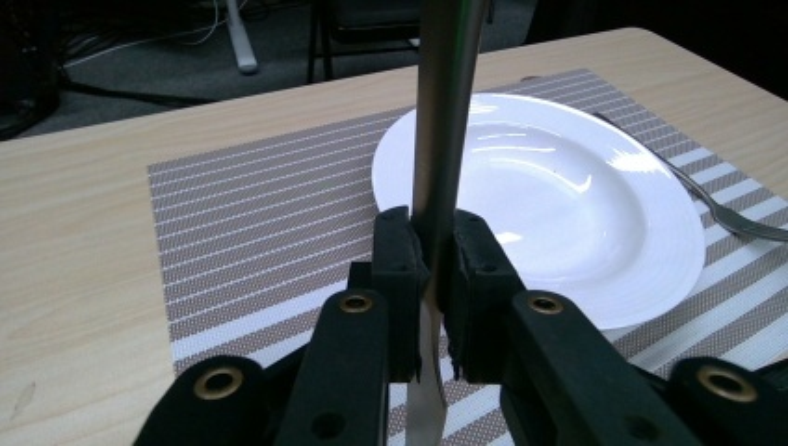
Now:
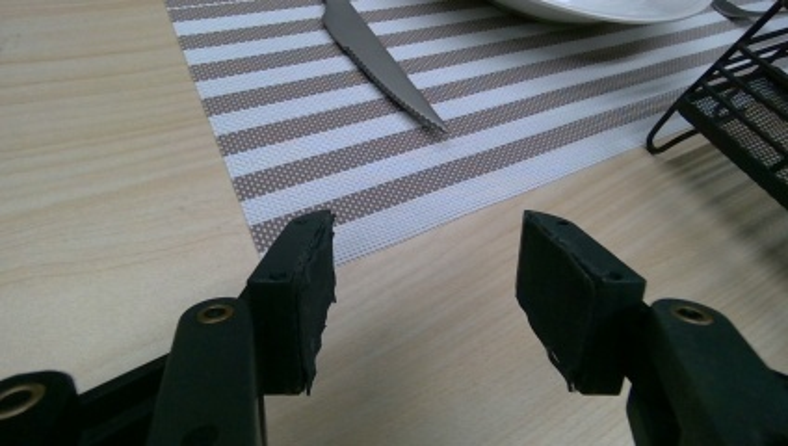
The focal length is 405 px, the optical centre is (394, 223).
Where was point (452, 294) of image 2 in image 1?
out of view
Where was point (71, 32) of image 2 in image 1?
[80, 372]
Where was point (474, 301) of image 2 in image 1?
out of view
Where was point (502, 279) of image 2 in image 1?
out of view
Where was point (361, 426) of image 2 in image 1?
out of view
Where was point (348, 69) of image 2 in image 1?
hidden
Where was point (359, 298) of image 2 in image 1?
out of view
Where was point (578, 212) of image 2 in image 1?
out of view
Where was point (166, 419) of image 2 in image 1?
on the gripper
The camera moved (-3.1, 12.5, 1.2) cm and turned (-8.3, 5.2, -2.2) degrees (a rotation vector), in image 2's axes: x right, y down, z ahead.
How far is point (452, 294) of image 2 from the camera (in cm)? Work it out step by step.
In image 1: out of view, so can't triangulate
Estimated depth ≈ 14.4 cm
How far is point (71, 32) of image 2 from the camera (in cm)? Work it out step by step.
In image 1: (80, 372)
Lens distortion: small
With the camera's turn undone = (80, 372) rotated by (8.3, -5.2, 2.2) degrees = (27, 304)
Parallax in y = 304 - 32 = 272 px
Pixels from centre = 304 - 223 = 81 px
Depth = (focal length × move down - pixels from centre × move ahead) / parallax = (405 × 12.5 - 81 × 1.2) / 272 = (5062.5 - 97.2) / 272 = 4965.3 / 272 = 18.3 cm
